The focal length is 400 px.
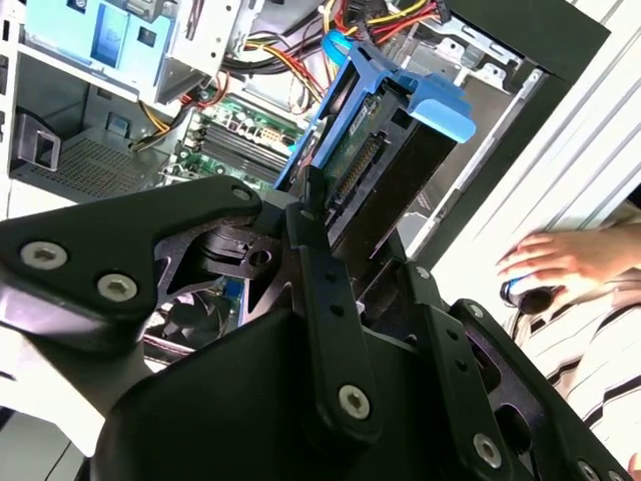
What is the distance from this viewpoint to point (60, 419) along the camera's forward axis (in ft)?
0.222

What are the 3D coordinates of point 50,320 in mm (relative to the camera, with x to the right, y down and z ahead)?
(-43, 13, 63)

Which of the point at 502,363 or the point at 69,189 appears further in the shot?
the point at 69,189

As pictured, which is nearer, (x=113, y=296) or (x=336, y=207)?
(x=113, y=296)

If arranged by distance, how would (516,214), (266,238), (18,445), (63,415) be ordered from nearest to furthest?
1. (63,415)
2. (266,238)
3. (516,214)
4. (18,445)

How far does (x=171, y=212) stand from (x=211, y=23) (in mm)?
211

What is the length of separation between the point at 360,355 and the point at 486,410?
0.028 m

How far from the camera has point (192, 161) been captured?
0.448 metres

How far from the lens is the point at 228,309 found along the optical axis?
0.478 m

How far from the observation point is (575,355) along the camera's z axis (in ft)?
2.322

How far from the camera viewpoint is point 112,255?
0.240 ft

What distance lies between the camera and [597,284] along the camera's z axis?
0.492 meters

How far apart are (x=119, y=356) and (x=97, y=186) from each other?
32.9 cm

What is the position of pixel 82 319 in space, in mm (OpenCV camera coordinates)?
(-38, 13, 63)

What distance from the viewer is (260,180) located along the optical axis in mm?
459

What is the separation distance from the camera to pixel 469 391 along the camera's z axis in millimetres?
81

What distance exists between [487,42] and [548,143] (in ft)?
0.862
